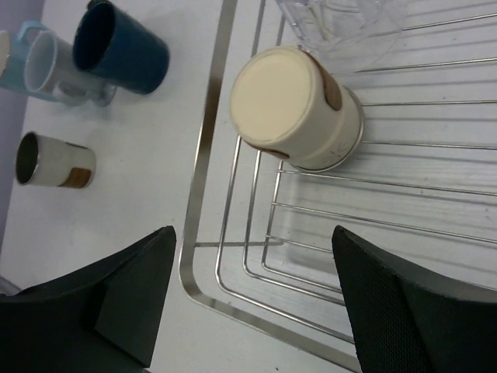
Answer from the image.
**Question:** If the arm picks up objects in order from the right of the image to the left, which does it grab first, the cream mug @ (292, 112) or the tan cup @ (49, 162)?
**Answer:** the cream mug

**Question:** Using top-left origin pixel coordinates, which of the navy mug @ (114, 48) or the tan cup has the maximum vertical coordinate?
**Answer:** the tan cup

**Question:** If the cream mug @ (292, 112) and the navy mug @ (114, 48) swapped places, which one would move rightward in the picture, the navy mug @ (114, 48) or the cream mug @ (292, 112)?
**Answer:** the navy mug

**Question:** Suppose one were moved onto the camera's line of sight to the other, both keeping their distances. Which of the navy mug @ (114, 48) or the cream mug @ (292, 112) would be blocked?
**Answer:** the navy mug

**Question:** Would the NumPy slice img[:, :img.shape[1] // 2] include the tan cup?
**Answer:** yes

